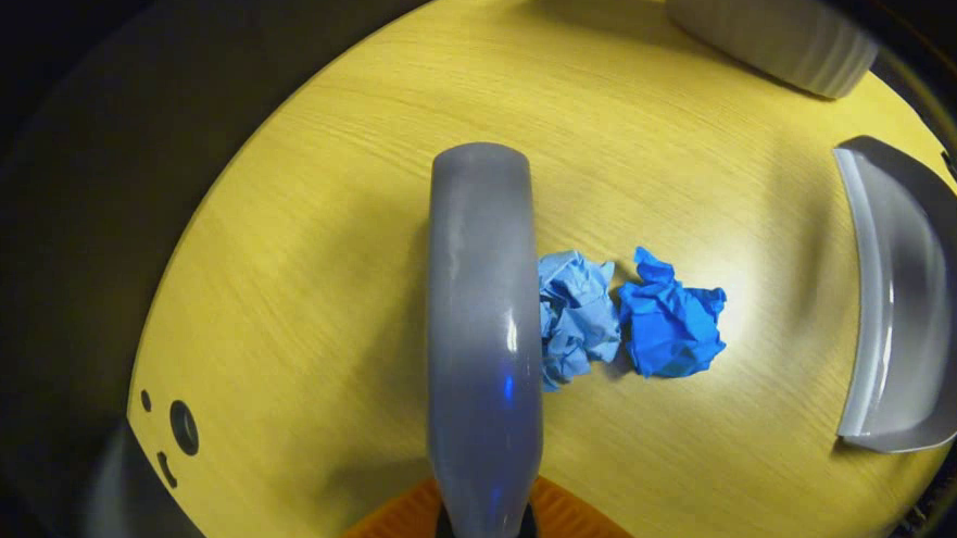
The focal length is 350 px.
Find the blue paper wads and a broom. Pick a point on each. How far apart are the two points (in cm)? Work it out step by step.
Blue paper wads: at (631, 311), depth ≈ 12.4 cm
Broom: at (483, 325), depth ≈ 10.5 cm
Offset across the image ≈ 5.6 cm
Depth offset = 12.4 − 10.5 = 1.9 cm
Distance = √(offset across the image² + depth offset²) = √(5.6² + 1.9²) = 5.9 cm
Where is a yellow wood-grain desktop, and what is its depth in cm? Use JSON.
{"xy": [313, 249], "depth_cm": 17.4}
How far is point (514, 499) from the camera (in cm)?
9.4
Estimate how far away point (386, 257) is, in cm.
16.4
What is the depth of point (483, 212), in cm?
11.3
